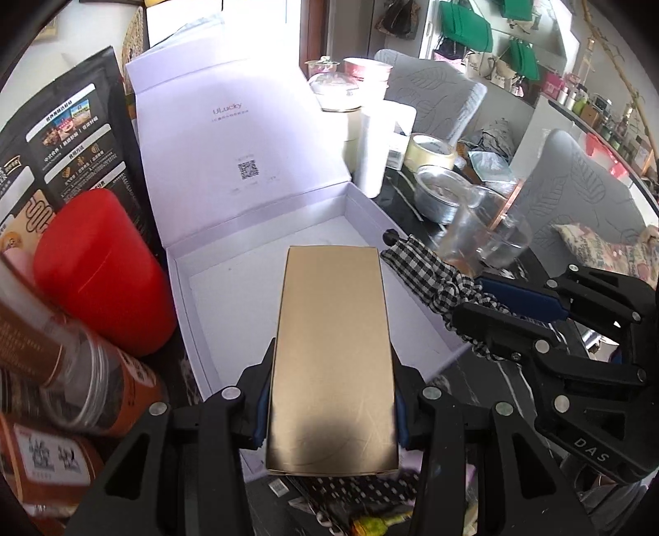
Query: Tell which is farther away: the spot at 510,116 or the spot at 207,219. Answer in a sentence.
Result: The spot at 510,116 is further away.
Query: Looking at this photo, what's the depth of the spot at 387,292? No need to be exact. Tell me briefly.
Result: 0.27 m, roughly.
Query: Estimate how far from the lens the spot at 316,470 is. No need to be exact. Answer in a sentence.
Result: Its depth is about 0.06 m.
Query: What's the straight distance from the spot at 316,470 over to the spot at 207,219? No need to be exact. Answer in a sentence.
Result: It comes to 0.24 m.
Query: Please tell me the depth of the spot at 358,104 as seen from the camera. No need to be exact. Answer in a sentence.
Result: It's 0.28 m away.
